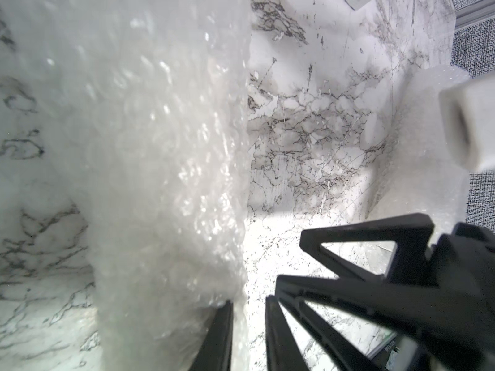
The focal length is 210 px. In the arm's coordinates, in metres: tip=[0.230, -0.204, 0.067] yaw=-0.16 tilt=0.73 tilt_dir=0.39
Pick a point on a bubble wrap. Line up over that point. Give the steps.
Bubble wrap: pixel (422, 181)
Spot straight below the gripper: (236, 300)
Offset right in the image ≈ 0.291 m
Offset up in the image ≈ 0.039 m
Image right, in the arm's axes = (cos(yaw), sin(yaw)) = (cos(-0.16), sin(-0.16)) = (0.987, -0.159)
Image up, in the arm's axes = (-sin(yaw), cos(yaw)) = (0.159, 0.987)
Move = offset right × image right + offset up × image up = 0.291 × (0.987, -0.159) + 0.039 × (0.159, 0.987) = (0.293, -0.008) m
Target = tip + move = (0.230, -0.204) + (0.293, -0.008) = (0.523, -0.212) m
Length of the move = √(0.293² + (-0.008)²) = 0.293 m
Lined up to begin with (within 0.02 m)? 0.293 ≥ 0.02, so no
